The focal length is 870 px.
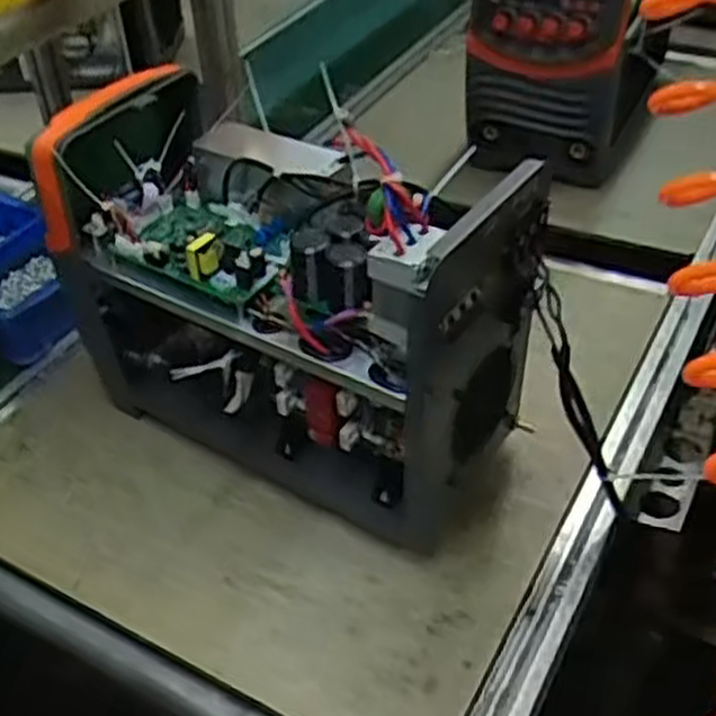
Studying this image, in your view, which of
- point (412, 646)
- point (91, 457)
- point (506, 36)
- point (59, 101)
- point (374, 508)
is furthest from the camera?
point (59, 101)

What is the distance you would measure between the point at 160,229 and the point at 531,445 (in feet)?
1.43

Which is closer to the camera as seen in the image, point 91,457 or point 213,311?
point 213,311

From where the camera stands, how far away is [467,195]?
1.33 meters

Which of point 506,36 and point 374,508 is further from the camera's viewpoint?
point 506,36

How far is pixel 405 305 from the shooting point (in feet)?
2.22

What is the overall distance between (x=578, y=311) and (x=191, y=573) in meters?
0.59

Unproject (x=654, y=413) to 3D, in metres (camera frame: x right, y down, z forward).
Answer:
(0.316, 0.061, 0.966)

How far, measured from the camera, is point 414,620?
77.4 cm

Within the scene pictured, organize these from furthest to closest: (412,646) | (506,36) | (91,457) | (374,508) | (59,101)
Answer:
(59,101)
(506,36)
(91,457)
(374,508)
(412,646)

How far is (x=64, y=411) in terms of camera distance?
993mm

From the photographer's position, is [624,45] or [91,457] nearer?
[91,457]

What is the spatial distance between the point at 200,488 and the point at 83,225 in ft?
0.95

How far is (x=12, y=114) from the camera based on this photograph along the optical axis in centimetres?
146.8

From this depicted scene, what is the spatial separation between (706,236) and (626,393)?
350mm

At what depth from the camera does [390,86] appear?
5.459 feet

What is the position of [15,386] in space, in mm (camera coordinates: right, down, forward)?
(-413, 34, 1024)

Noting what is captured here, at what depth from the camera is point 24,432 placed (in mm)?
967

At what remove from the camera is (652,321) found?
113.2 cm

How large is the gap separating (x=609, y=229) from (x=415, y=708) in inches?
32.34

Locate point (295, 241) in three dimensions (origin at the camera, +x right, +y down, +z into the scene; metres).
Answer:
(-0.052, -0.095, 0.723)

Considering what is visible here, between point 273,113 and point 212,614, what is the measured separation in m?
1.02

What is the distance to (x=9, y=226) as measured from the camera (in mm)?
1182
